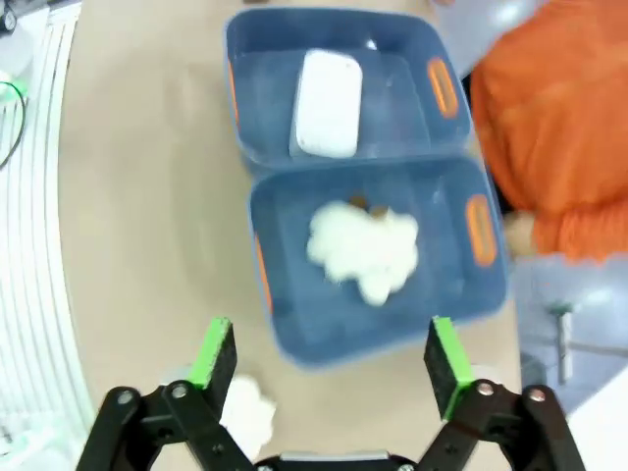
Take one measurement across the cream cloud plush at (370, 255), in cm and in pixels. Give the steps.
Physical span ≈ 12.7 cm
Edge pixels: (307, 245), (417, 263)
Span in pixels = sqrt((417 - 307)^2 + (263 - 245)^2) = 111 px
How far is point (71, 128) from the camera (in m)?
0.368
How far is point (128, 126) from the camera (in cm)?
38.7
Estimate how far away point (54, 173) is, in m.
0.489
